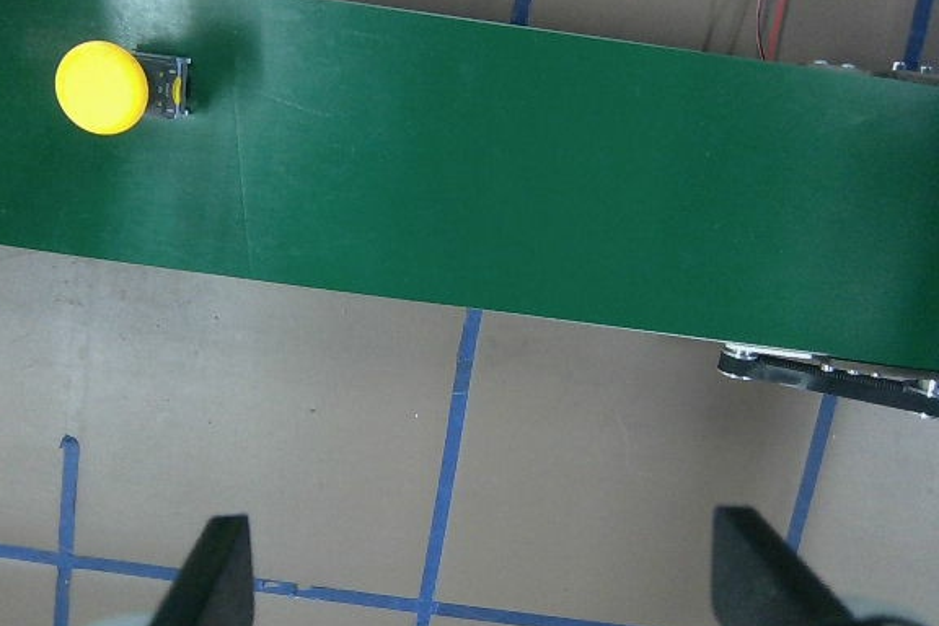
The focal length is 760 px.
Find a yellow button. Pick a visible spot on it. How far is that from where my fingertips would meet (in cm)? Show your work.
Where the fingertips would meet: pixel (476, 525), depth: about 16.0 cm
Yellow button: pixel (100, 80), depth: about 34.3 cm
Forward = object depth - fingertip depth = 34.3 - 16.0 = 18.3 cm
Right of the fingertips: about -15.7 cm
Down from the fingertips: about -13.6 cm
Total distance = sqrt(forward^2 + right^2 + down^2) = sqrt(18.3^2 + (-15.7)^2 + (-13.6)^2) = 27.7 cm
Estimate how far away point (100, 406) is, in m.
0.491
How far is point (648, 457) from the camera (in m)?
0.497
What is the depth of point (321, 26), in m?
0.378
